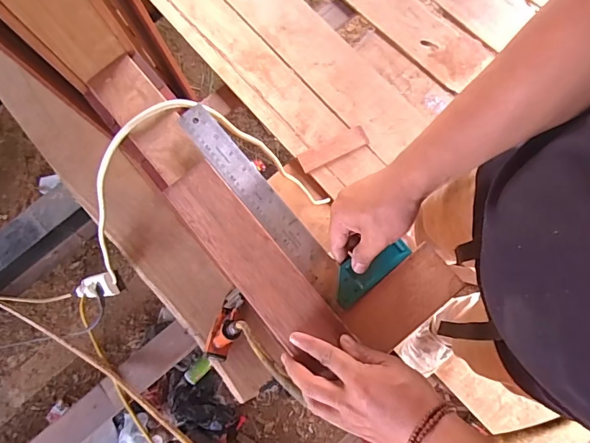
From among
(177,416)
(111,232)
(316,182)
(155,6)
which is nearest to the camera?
(111,232)

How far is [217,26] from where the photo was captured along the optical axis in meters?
1.396

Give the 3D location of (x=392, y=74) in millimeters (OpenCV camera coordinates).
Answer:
(308, -465, 1345)

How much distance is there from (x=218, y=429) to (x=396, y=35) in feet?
5.442

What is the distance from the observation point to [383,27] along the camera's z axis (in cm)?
136.7

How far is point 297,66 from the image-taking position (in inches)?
53.08

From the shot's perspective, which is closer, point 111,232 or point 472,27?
point 111,232

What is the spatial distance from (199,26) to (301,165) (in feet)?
1.935

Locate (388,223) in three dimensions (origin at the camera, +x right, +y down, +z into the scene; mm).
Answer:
(92, 2, 420)

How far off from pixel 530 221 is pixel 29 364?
7.120 feet

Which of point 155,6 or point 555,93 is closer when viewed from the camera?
point 555,93

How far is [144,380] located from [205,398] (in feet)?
2.710

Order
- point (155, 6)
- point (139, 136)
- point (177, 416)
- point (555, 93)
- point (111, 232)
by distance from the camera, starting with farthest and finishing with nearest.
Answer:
1. point (177, 416)
2. point (155, 6)
3. point (111, 232)
4. point (139, 136)
5. point (555, 93)

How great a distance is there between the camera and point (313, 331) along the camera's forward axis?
17.97 inches

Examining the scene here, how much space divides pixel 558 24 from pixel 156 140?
0.431 meters

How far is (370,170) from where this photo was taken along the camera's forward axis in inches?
49.66

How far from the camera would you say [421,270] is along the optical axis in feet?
1.549

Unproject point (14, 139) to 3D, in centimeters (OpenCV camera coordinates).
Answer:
(-137.5, -40.3, 208.4)

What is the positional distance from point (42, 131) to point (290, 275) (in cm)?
109.6

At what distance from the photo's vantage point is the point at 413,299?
467mm

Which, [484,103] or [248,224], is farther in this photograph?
[248,224]

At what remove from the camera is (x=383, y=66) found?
4.440 ft

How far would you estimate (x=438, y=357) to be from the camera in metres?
1.120
